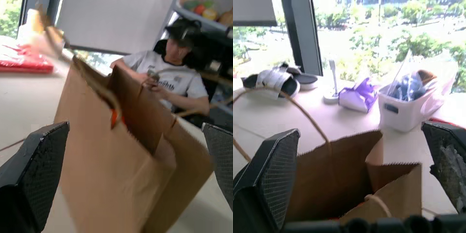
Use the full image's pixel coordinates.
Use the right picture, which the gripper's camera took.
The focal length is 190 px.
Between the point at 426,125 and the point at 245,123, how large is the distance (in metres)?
0.55

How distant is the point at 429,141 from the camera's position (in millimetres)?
94

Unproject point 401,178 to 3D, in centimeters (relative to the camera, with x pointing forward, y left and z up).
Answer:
(16.5, -4.5, -5.4)

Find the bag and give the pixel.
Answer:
[338, 179]

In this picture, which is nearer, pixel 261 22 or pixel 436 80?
pixel 436 80

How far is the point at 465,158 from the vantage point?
0.221 feet

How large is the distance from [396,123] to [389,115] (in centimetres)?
2.5

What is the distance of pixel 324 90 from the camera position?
70.0 centimetres

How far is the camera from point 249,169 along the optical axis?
65mm

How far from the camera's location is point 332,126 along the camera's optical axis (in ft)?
1.67

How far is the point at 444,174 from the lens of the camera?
0.08 meters

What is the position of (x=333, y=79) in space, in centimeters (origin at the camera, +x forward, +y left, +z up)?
(63.3, 5.4, 12.3)

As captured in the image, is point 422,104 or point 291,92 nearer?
point 422,104

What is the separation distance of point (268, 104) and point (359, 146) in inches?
18.99

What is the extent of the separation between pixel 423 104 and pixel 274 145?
43.7 centimetres

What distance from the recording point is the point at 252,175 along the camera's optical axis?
6.2 cm

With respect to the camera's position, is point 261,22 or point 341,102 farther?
point 261,22

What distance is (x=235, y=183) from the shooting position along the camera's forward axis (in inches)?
2.36
